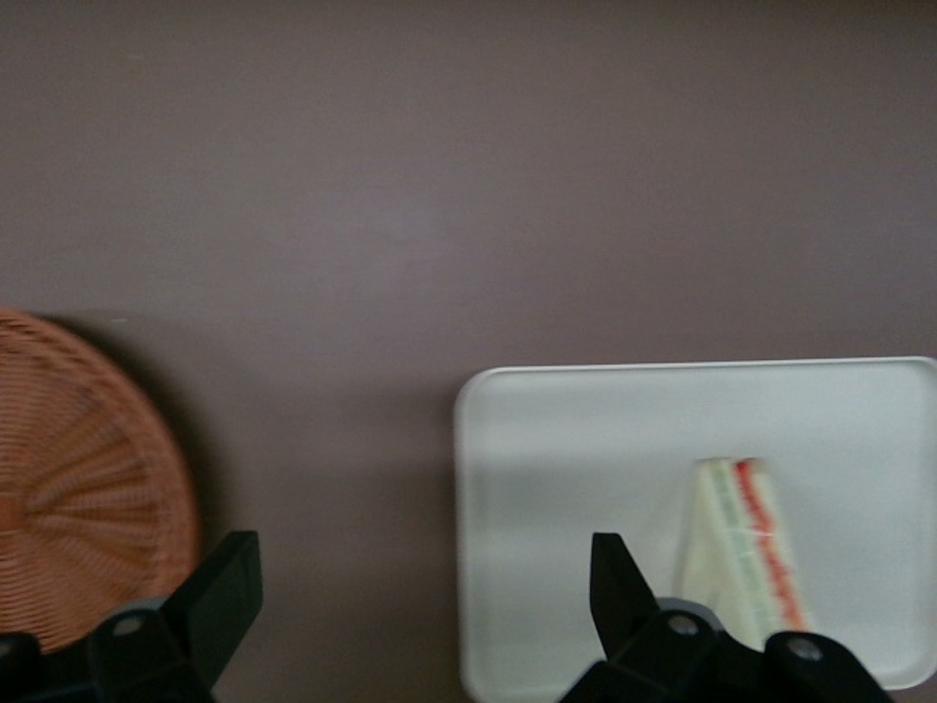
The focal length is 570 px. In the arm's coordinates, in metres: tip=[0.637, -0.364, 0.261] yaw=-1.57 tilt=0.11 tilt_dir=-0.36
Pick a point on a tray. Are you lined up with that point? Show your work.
Tray: at (587, 438)
Where the gripper would land: (440, 409)
Offset right in the picture ~ 0.110 m
Offset up in the picture ~ -0.023 m
Picture right, in the arm's axes = (cos(yaw), sin(yaw)) = (cos(-1.57), sin(-1.57)) = (0.001, -1.000)
Picture up, in the arm's axes = (-sin(yaw), cos(yaw)) = (1.000, 0.001)
Move = offset right * picture right + offset up * picture up = 0.110 * (0.001, -1.000) + (-0.023) * (1.000, 0.001) = (-0.023, -0.110) m
Target = tip + move = (0.637, -0.364) + (-0.023, -0.110) = (0.614, -0.474) m
Length of the move = sqrt((-0.023)**2 + (-0.110)**2) = 0.112 m
Lined up (within 0.02 m)? 0.112 >= 0.02, so no
